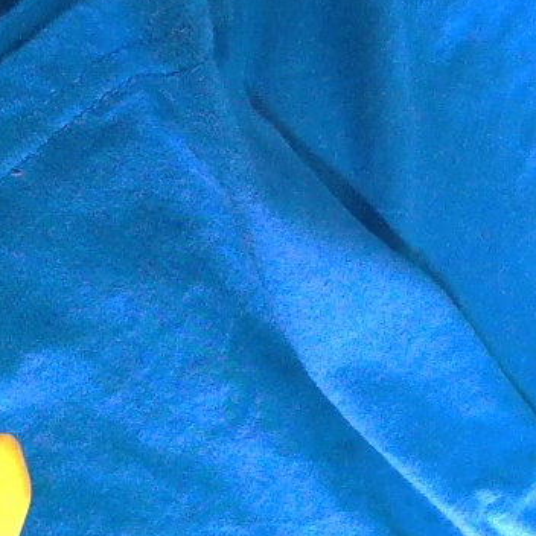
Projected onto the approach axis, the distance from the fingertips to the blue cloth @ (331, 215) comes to 8.5 centimeters.
